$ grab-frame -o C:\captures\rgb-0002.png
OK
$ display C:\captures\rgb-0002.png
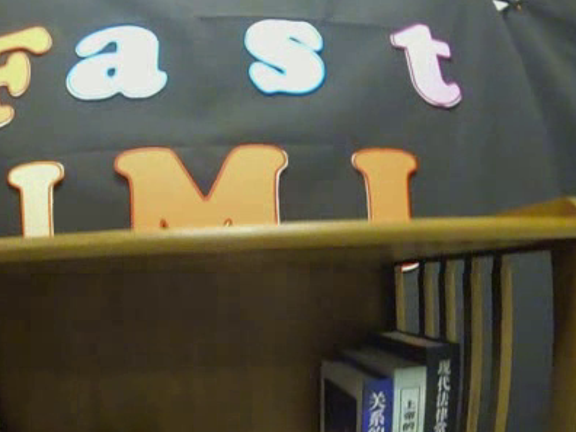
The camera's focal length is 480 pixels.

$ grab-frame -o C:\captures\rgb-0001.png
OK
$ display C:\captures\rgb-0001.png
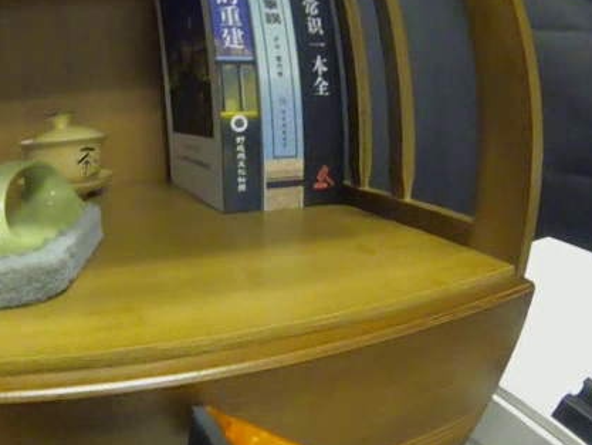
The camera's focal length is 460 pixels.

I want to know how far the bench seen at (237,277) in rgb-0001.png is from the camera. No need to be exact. Roughly 22 centimeters.
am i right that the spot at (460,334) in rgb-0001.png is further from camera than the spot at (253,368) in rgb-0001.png yes
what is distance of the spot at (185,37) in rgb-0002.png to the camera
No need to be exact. About 108 centimeters from the camera.
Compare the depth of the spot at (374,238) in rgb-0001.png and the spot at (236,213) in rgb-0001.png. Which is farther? The spot at (236,213) in rgb-0001.png.
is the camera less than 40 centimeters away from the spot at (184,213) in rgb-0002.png no
